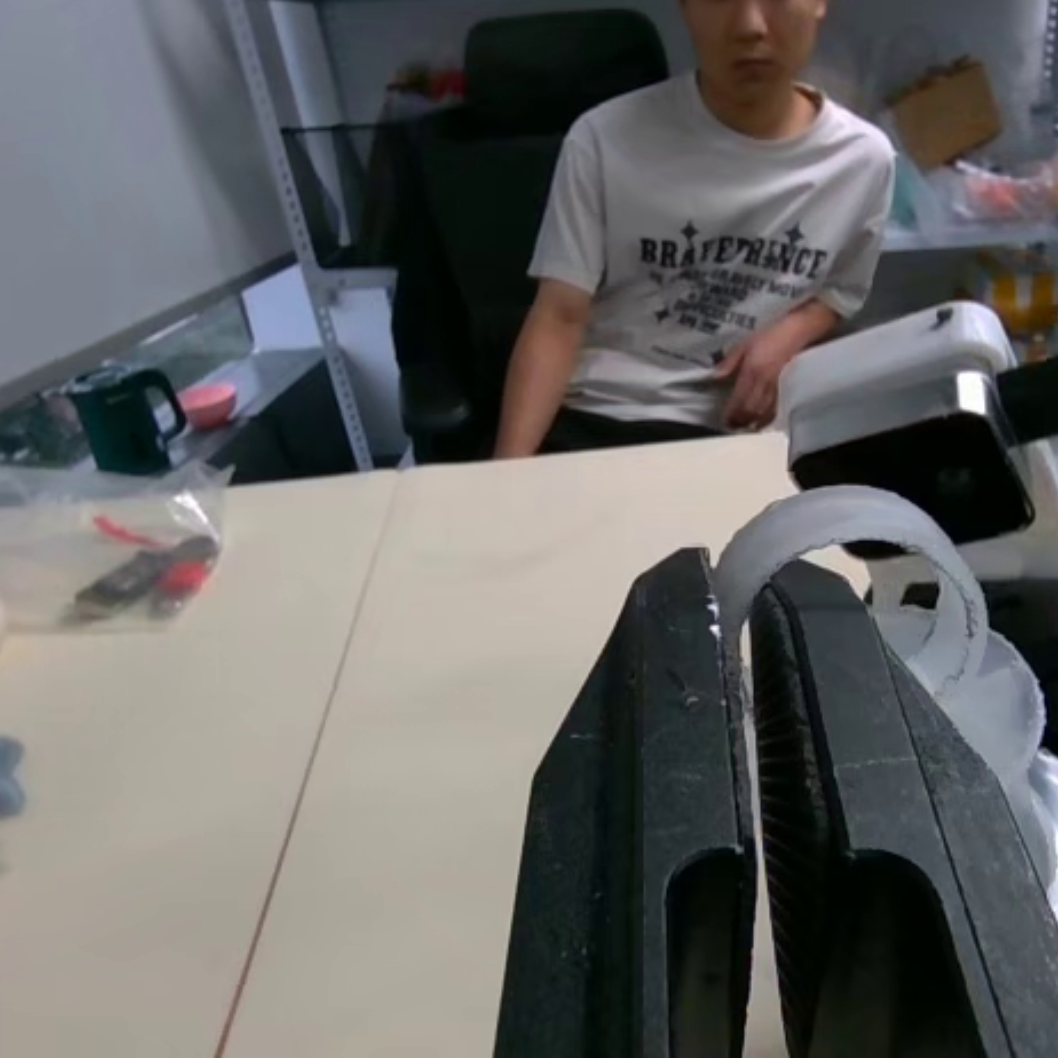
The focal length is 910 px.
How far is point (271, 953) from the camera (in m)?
0.357
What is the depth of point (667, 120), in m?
1.064
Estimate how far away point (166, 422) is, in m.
1.530
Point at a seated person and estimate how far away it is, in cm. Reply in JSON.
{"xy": [701, 209], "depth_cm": 109.1}
